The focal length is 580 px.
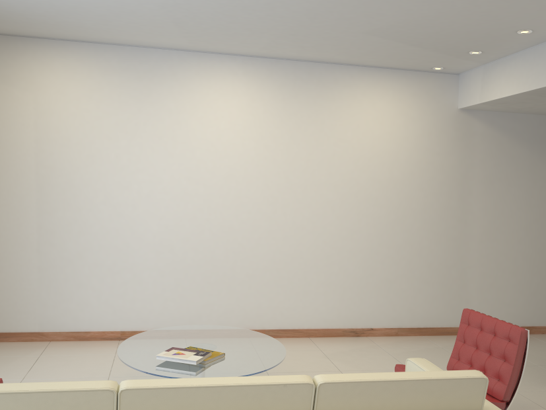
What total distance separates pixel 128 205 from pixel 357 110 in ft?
9.31

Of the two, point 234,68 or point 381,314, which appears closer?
point 234,68

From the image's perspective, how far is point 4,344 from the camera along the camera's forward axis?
6150mm

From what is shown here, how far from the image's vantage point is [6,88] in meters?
6.14

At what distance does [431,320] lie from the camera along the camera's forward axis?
23.3 ft

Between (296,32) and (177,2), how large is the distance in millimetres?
1247

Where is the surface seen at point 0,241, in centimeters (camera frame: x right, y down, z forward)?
(-283, 37, 619)

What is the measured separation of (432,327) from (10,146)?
17.0 feet

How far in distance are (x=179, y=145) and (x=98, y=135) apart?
2.84ft

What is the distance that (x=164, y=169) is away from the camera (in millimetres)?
6460

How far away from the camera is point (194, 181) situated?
653 cm

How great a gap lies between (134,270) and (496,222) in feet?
14.3

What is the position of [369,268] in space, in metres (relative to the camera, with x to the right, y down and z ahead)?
(1.14, 0.75, 6.93)

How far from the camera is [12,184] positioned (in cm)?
619

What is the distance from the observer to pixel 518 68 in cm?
584

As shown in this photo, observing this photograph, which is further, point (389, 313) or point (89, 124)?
point (389, 313)

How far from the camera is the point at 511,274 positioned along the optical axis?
7274 mm

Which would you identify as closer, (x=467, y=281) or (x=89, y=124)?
(x=89, y=124)

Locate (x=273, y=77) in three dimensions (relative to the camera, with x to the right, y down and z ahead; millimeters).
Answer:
(8, -1459, 6643)

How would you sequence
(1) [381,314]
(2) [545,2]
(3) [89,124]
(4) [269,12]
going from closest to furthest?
(2) [545,2], (4) [269,12], (3) [89,124], (1) [381,314]

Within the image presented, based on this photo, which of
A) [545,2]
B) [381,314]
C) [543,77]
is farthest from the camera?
[381,314]

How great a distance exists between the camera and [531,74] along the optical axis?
18.5ft

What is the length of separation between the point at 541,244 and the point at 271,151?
365 cm
